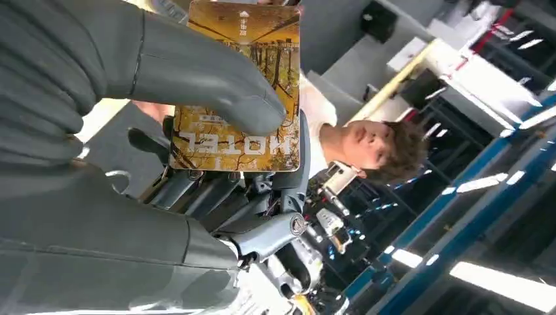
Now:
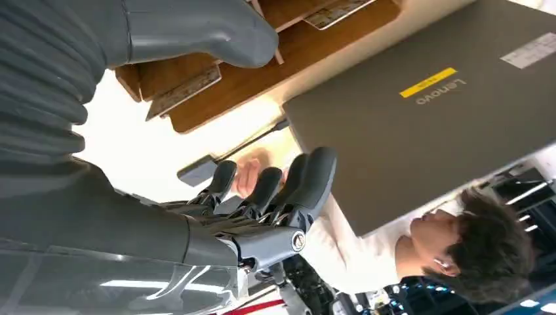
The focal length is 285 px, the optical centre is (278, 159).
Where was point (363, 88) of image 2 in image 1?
out of view
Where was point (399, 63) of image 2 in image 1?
out of view
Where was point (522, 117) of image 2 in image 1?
out of view
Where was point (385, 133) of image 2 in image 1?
out of view
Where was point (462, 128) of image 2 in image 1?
out of view
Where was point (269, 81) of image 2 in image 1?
out of view
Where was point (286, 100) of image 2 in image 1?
out of view
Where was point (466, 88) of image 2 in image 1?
out of view
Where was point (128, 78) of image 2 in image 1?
out of view
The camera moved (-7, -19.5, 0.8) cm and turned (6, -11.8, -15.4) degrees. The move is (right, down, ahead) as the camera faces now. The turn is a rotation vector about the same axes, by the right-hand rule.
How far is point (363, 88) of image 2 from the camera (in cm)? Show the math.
Match in image 1: out of view, so can't triangulate
Estimated depth ≈ 41.1 cm
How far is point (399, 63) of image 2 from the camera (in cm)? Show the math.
Match in image 1: out of view, so can't triangulate
Estimated depth ≈ 41.7 cm
